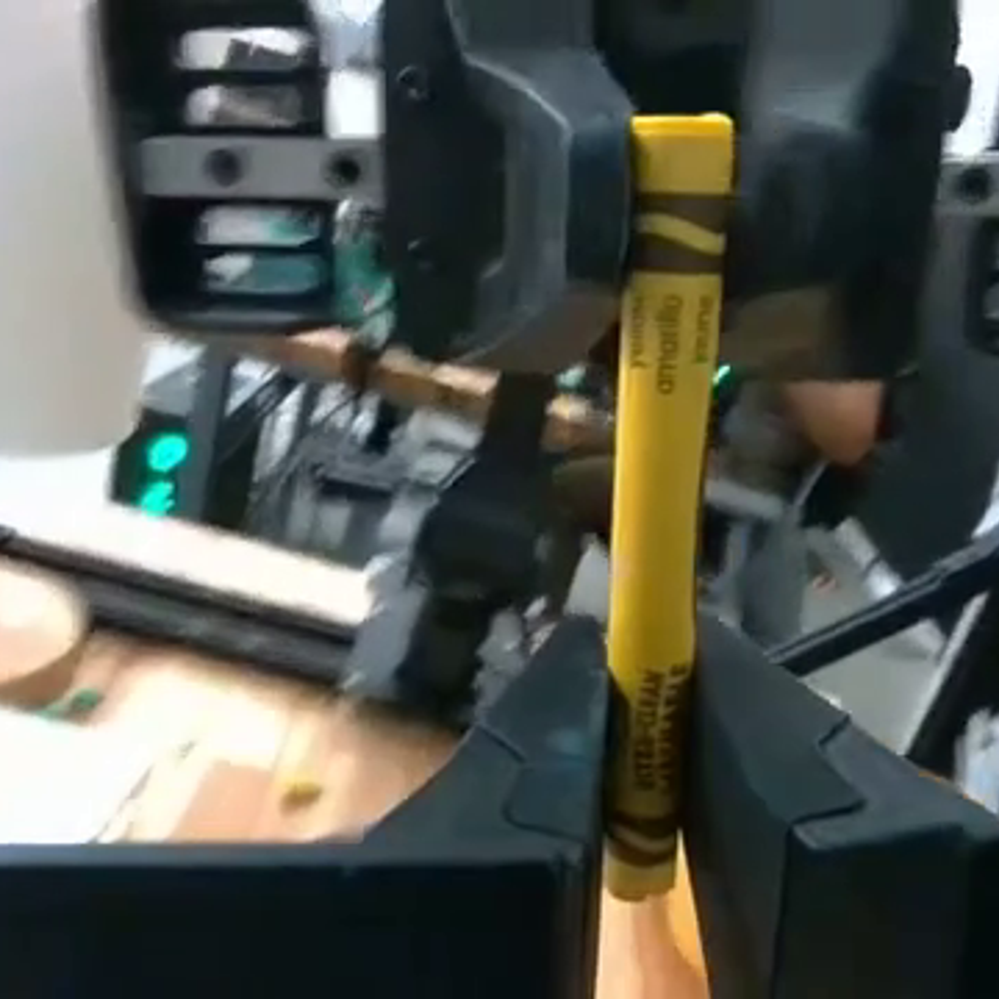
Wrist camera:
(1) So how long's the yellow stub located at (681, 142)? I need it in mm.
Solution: 73 millimetres
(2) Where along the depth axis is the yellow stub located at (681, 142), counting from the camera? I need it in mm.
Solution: 74 millimetres
